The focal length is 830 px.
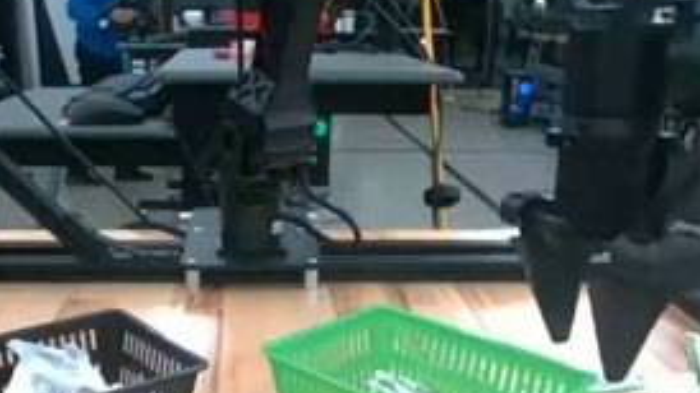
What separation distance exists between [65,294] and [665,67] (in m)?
0.502

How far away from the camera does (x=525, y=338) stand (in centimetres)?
65.8

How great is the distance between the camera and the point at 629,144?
0.493 m

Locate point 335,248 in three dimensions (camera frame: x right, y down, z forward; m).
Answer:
(-0.016, 0.053, 0.820)

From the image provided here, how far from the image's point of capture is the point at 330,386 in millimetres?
432

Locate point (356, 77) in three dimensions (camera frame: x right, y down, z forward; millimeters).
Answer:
(6, -201, 1479)

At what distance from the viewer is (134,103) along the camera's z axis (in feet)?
4.429

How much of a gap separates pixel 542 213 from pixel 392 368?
138 millimetres

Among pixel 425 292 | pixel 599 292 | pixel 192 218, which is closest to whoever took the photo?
pixel 599 292

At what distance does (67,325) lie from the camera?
500 millimetres

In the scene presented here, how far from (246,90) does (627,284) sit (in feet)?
1.215

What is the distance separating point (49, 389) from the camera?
43.5 cm

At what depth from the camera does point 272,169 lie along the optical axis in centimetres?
74.4

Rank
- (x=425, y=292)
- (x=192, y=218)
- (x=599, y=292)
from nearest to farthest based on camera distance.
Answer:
(x=599, y=292)
(x=425, y=292)
(x=192, y=218)

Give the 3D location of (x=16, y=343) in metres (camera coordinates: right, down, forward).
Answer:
(-0.197, 0.086, 0.465)

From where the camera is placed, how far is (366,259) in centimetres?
78.7

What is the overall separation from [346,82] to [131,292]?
0.819 meters

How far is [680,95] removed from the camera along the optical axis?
47.7 cm

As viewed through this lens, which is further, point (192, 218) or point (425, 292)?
point (192, 218)

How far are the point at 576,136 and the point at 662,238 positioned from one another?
0.077 metres
